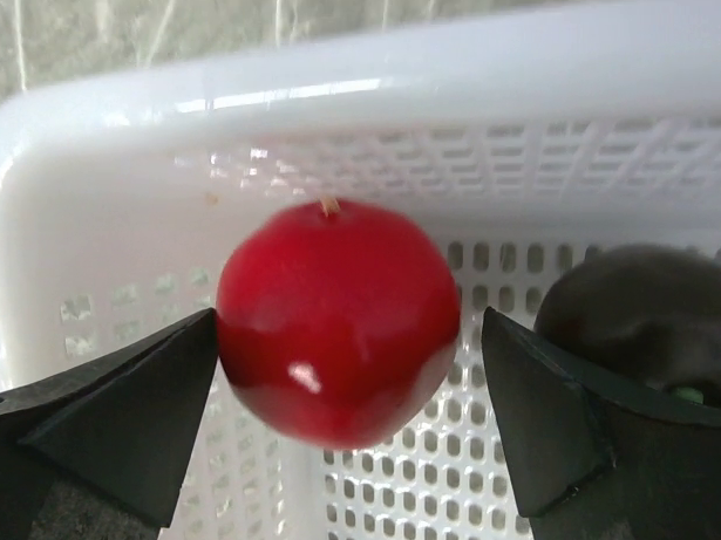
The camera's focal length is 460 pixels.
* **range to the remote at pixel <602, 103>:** Not in view.
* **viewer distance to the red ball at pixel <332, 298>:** 12 centimeters.
